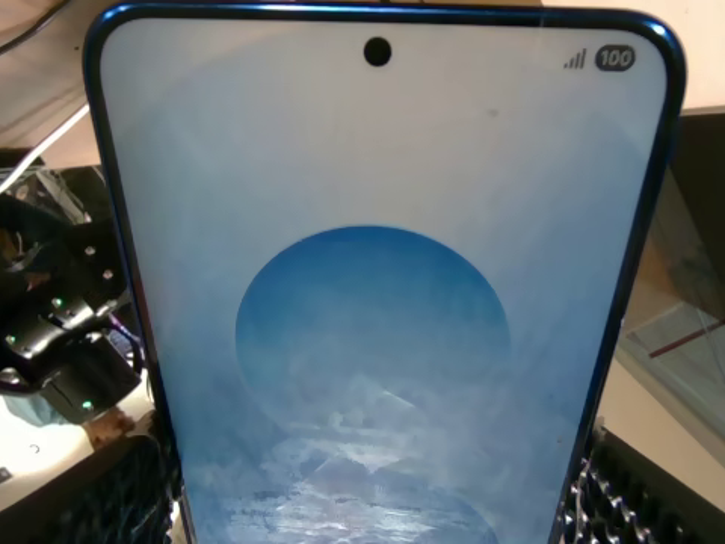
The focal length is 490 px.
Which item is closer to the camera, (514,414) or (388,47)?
(388,47)

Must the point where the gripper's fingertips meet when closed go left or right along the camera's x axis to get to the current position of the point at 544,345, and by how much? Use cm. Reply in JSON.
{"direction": "right", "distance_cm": 2.8}

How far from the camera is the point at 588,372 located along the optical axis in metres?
0.082

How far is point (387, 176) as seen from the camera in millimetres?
70

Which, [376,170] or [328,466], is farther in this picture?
[328,466]

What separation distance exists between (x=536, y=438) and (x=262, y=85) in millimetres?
75

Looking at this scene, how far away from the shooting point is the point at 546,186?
6.9 centimetres

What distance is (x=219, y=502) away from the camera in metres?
0.099

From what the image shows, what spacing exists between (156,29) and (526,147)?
5.1cm

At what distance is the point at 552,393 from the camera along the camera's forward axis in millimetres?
84

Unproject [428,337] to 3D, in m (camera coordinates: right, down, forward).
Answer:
(0.011, 0.011, 0.080)

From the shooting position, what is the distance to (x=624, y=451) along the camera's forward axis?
3.21 inches

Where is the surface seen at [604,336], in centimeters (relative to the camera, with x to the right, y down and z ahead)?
(3.9, 1.0, 7.8)

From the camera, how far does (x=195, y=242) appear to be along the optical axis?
0.249 ft

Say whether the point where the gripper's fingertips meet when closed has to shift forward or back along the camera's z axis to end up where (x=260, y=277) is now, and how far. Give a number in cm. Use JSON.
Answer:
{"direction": "back", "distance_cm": 1.8}

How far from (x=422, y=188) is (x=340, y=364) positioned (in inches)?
1.31

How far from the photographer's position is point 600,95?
0.207ft

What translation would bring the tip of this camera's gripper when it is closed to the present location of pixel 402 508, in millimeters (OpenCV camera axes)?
(6, 13, 2)

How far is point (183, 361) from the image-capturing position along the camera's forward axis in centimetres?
8.5

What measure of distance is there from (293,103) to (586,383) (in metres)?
0.065

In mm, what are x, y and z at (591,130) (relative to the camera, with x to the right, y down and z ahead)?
(31, -19, 65)

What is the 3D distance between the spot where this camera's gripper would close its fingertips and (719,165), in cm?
88.7

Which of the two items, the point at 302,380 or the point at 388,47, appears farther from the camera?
the point at 302,380

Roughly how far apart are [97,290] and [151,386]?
1.086 feet

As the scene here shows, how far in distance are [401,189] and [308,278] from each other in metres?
0.020
